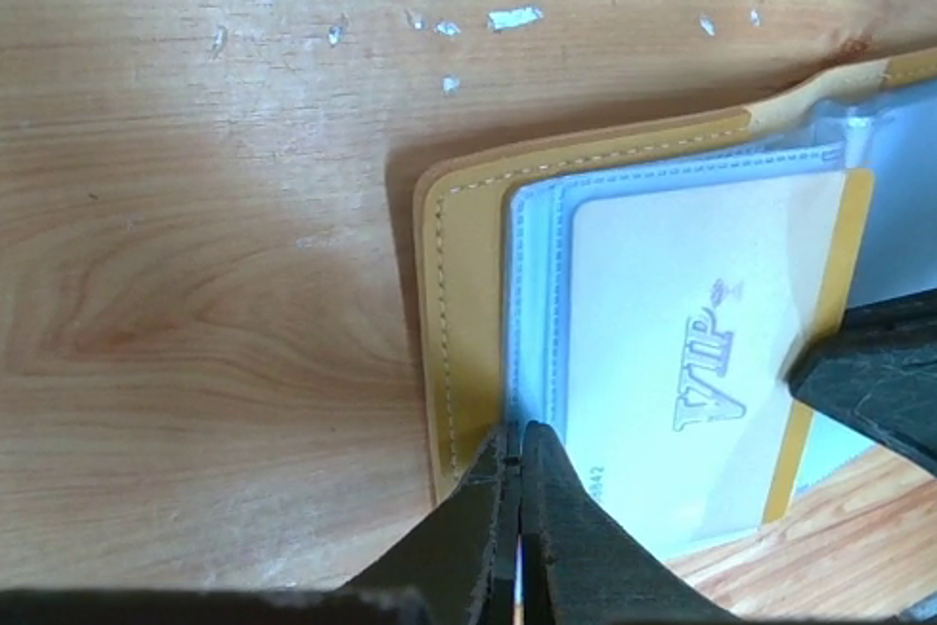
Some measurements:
Does the pale credit card at [675, 314] appear on the right-hand side relative to the gripper? Return JSON.
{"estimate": true}
In the left-right direction, how far is the card holder at [456, 314] from the fingers (cm)? Return JSON. Positive means left.
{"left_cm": 1.0}
Please tell me the depth of the pale credit card at [675, 314] as seen from the camera. (in cm) Return JSON.
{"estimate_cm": 14.6}
